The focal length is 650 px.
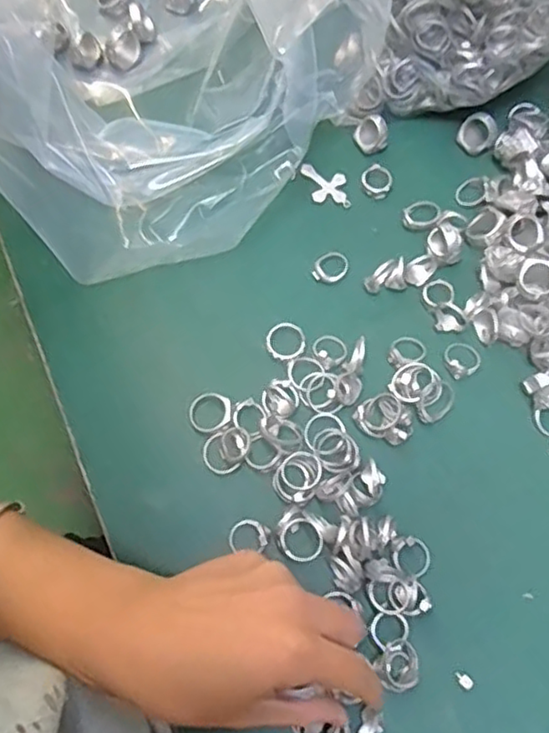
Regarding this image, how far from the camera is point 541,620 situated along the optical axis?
1.190 ft

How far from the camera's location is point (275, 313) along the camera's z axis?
1.357 ft

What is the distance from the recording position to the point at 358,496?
14.67 inches

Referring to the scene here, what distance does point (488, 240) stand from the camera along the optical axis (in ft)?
1.392

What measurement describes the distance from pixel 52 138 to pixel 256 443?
236 millimetres

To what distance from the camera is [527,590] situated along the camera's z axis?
1.210 ft

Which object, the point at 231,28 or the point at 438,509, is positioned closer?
the point at 438,509

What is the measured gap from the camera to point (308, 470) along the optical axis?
38.2cm

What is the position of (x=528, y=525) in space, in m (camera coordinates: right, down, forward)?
(0.147, 0.092, 0.383)

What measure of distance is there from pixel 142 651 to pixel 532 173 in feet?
1.236

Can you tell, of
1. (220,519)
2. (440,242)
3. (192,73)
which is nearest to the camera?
(220,519)

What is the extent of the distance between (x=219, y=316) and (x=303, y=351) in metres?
0.059

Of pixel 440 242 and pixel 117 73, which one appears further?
pixel 117 73

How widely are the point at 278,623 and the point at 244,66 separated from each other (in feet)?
1.223

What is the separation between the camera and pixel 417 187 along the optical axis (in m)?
0.459

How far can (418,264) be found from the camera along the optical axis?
1.399 feet

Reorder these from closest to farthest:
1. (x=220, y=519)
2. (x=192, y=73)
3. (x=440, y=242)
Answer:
(x=220, y=519) < (x=440, y=242) < (x=192, y=73)

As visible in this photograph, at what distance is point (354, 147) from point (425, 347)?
0.527 feet

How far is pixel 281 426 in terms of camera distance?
38.7 centimetres

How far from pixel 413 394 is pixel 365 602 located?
0.122 meters

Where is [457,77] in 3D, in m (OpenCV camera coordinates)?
(0.121, -0.191, 0.423)

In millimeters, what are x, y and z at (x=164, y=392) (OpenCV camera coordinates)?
(-70, 15, 406)

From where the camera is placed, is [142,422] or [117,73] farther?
[117,73]
